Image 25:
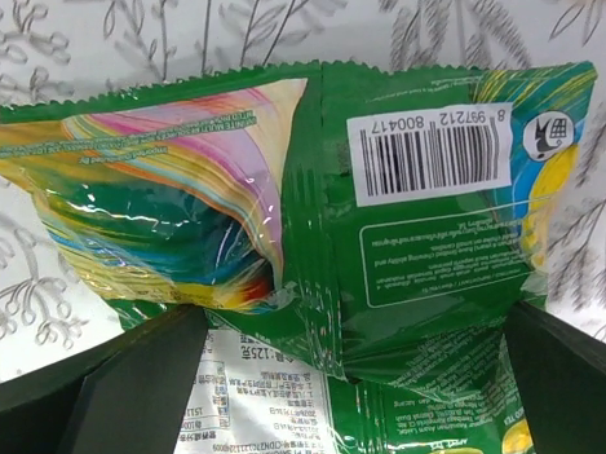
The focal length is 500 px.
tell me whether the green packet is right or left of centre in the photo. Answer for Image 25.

Right

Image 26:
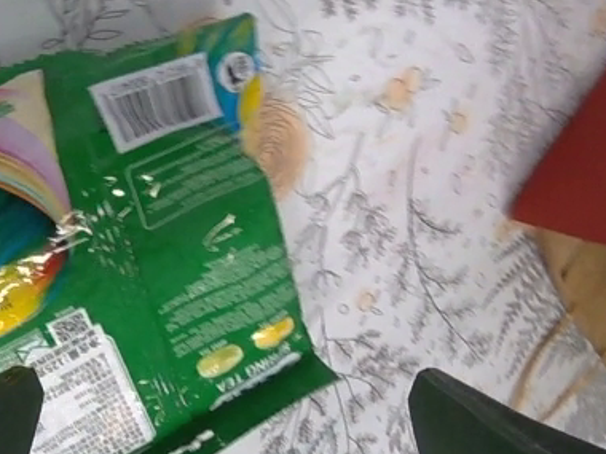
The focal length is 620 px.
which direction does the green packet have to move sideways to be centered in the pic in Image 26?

Right

